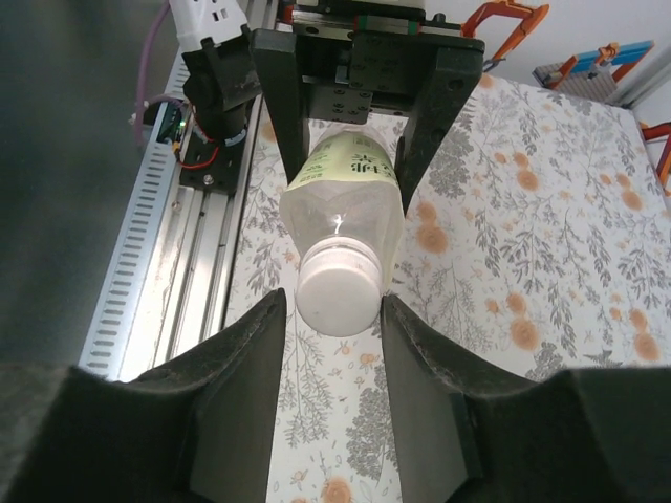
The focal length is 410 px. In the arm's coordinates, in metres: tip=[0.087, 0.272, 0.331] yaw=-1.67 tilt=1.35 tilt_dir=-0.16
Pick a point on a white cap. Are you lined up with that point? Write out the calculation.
White cap: pixel (339, 288)
Where the gripper would land, going straight down: (332, 302)
Error right in the image ~ -0.001 m
Error up in the image ~ 0.000 m
Image right, in the arm's axes = (cos(yaw), sin(yaw)) = (cos(-1.67), sin(-1.67)) = (-0.099, -0.995)
Image up, in the arm's axes = (-sin(yaw), cos(yaw)) = (0.995, -0.099)
Move = error right * image right + error up * image up = -0.001 * (-0.099, -0.995) + 0.000 * (0.995, -0.099) = (0.000, 0.001) m
Goal = tip + move = (0.087, 0.272) + (0.000, 0.001) = (0.087, 0.273) m
Length of the move = sqrt(0.000**2 + 0.001**2) = 0.001 m
Lined up (within 0.02 m)? 0.001 < 0.02, so yes
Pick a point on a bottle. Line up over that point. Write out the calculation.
Bottle: pixel (341, 209)
Where the gripper would land, going straight down: (332, 302)
Error right in the image ~ 0.002 m
Error up in the image ~ 0.038 m
Image right, in the arm's axes = (cos(yaw), sin(yaw)) = (cos(-1.67), sin(-1.67)) = (-0.099, -0.995)
Image up, in the arm's axes = (-sin(yaw), cos(yaw)) = (0.995, -0.099)
Move = error right * image right + error up * image up = 0.002 * (-0.099, -0.995) + 0.038 * (0.995, -0.099) = (0.038, -0.006) m
Goal = tip + move = (0.087, 0.272) + (0.038, -0.006) = (0.125, 0.266) m
Length of the move = sqrt(0.038**2 + (-0.006)**2) = 0.038 m
Lined up before the move (within 0.02 m)? 0.038 >= 0.02, so no
